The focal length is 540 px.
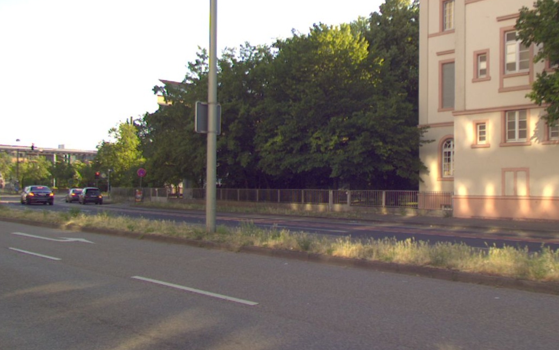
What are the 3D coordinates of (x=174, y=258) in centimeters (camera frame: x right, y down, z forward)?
(-210, 163, 1100)

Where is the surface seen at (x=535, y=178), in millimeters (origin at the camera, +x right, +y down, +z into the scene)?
(10628, 132, 21612)

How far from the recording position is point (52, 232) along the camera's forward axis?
59.1ft

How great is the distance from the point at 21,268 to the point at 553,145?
63.8 ft

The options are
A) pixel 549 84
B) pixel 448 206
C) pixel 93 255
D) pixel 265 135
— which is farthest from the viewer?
pixel 265 135

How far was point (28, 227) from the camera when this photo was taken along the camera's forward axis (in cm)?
2019

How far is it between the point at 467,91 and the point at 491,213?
5517mm

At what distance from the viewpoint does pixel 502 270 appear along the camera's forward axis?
297 inches

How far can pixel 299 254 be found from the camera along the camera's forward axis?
404 inches

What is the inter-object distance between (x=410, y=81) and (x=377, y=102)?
1142 cm

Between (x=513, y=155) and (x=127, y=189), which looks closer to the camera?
(x=513, y=155)

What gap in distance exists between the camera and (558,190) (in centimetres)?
2093

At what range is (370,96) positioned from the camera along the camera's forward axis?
33.4 metres

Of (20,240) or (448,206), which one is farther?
(448,206)

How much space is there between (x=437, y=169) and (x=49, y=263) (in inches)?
897

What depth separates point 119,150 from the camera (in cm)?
6673

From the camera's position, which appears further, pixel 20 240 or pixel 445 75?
pixel 445 75

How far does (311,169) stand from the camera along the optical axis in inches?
1145

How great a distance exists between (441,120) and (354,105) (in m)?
4.85

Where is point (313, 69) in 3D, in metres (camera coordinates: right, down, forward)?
(2.12, -6.18, 32.50)

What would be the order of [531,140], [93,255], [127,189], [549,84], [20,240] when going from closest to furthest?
[93,255], [20,240], [549,84], [531,140], [127,189]

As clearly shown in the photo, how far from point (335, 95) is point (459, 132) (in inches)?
337

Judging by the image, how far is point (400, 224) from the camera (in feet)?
75.2
